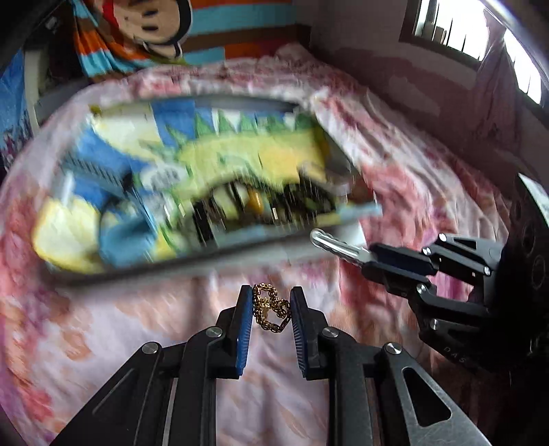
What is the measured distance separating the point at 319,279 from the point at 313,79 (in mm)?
1180

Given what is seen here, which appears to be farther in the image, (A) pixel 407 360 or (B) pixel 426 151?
(B) pixel 426 151

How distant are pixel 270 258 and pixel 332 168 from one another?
13.1cm

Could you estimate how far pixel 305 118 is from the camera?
30.3 cm

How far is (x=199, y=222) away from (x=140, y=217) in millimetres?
53

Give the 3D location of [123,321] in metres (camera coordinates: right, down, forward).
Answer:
(-0.112, 0.063, 0.122)

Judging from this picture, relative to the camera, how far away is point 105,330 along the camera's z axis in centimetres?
11.2

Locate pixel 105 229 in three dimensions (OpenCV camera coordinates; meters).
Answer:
(-0.146, -0.009, 0.144)

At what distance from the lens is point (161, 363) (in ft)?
0.199

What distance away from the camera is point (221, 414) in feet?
0.346

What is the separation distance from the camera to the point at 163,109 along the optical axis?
0.239 m

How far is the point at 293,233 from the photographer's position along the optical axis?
0.620 feet

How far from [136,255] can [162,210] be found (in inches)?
2.35

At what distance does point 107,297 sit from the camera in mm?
126

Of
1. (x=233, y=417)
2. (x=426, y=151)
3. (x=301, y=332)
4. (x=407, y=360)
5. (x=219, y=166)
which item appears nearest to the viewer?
(x=407, y=360)

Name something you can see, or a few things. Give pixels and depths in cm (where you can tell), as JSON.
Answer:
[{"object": "flowered bedsheet", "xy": [102, 343]}, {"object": "clip", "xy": [335, 244]}, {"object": "dinosaur-print cloth", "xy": [212, 154], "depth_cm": 23.7}, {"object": "tray", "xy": [238, 245], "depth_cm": 17.2}]

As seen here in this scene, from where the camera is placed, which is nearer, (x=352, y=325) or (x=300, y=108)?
(x=352, y=325)

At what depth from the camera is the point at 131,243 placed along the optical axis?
0.142m
